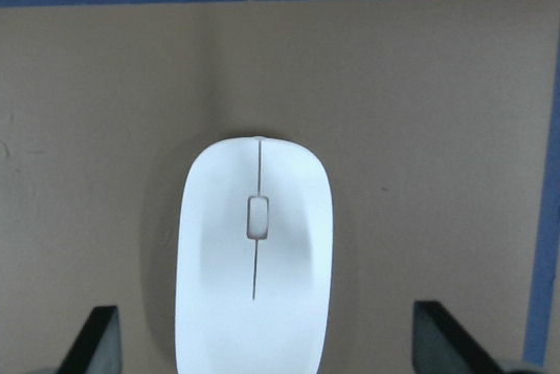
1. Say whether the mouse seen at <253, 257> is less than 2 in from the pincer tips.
Yes.
